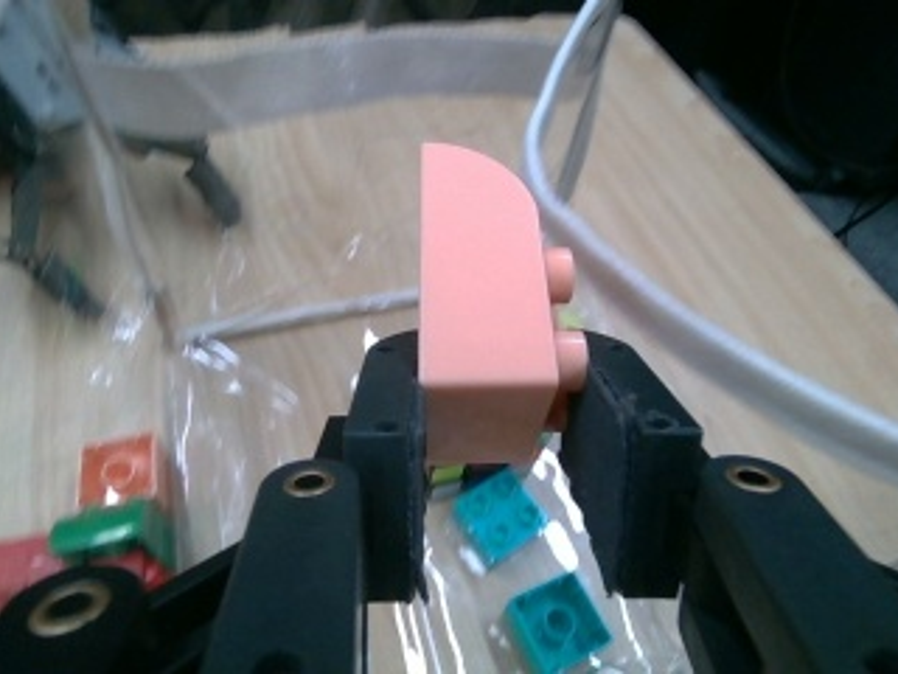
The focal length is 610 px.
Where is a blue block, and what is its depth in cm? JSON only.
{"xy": [559, 630], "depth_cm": 23.9}
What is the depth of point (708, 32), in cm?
149.8
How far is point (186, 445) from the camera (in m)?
0.292
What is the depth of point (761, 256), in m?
0.418
